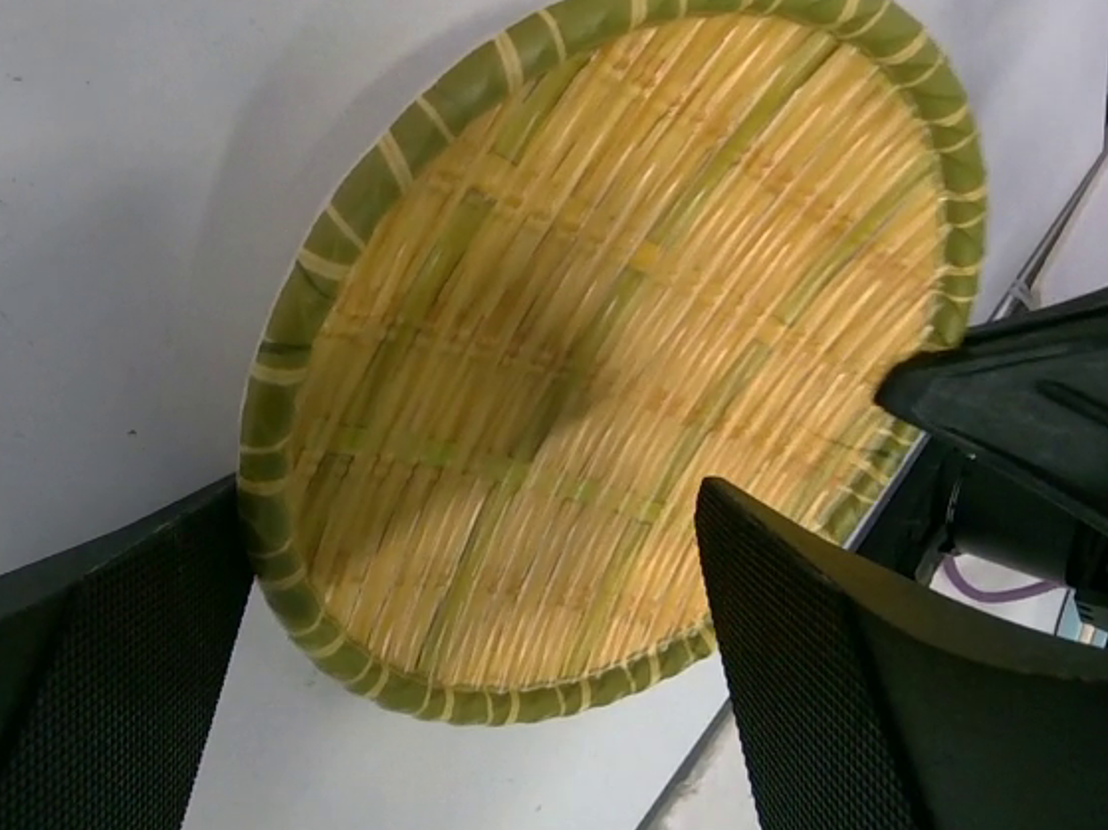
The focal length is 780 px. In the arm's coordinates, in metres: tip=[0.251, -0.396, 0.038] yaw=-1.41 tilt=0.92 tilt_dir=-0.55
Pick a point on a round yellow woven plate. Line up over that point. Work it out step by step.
Round yellow woven plate: pixel (631, 266)
Where the gripper would land: (439, 471)
Offset right in the picture ≈ 0.039 m
Offset up in the picture ≈ 0.040 m
Picture right, in the arm's axes = (cos(yaw), sin(yaw)) = (cos(-1.41), sin(-1.41)) = (0.160, -0.987)
Picture up, in the arm's axes = (-sin(yaw), cos(yaw)) = (0.987, 0.160)
Move = offset right × picture right + offset up × picture up = 0.039 × (0.160, -0.987) + 0.040 × (0.987, 0.160) = (0.046, -0.032) m
Target = tip + move = (0.251, -0.396) + (0.046, -0.032) = (0.297, -0.428) m
Distance to move = √(0.046² + (-0.032)²) = 0.056 m
Lined up before the move (within 0.02 m)? 0.056 ≥ 0.02, so no
